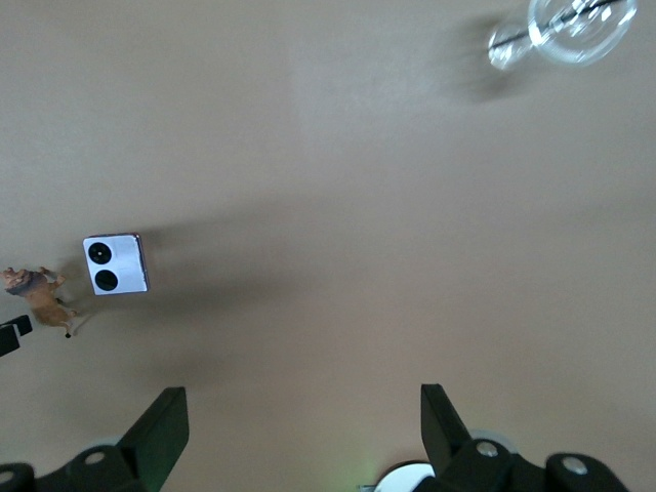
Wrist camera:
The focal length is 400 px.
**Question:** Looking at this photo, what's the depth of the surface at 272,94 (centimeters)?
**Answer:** 51.3 cm

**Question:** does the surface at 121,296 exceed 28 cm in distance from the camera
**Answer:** yes

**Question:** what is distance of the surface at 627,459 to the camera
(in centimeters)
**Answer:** 67.9 cm

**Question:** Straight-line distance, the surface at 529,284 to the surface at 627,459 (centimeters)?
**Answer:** 38.7 cm

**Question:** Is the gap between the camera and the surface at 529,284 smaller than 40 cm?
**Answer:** no

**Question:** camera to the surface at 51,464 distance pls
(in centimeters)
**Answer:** 65.8 cm

